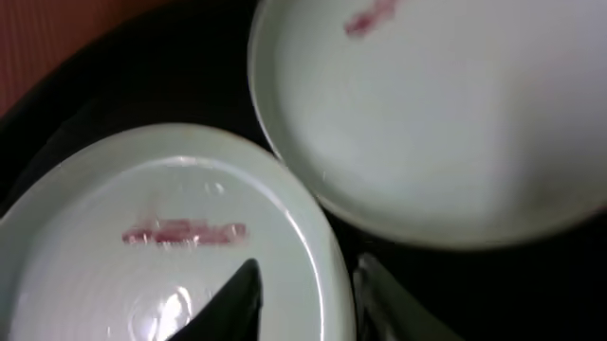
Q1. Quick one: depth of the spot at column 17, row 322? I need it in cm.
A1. Approx. 15.2 centimeters.

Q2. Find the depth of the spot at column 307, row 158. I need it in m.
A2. Approx. 0.157 meters.

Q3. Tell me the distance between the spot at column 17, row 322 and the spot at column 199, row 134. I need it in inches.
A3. Approx. 5.1 inches.

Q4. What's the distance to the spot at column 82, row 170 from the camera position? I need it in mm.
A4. Approx. 161 millimeters.

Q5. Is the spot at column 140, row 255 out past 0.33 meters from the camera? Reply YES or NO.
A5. NO.

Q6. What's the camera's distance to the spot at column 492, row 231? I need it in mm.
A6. Approx. 132 millimeters.

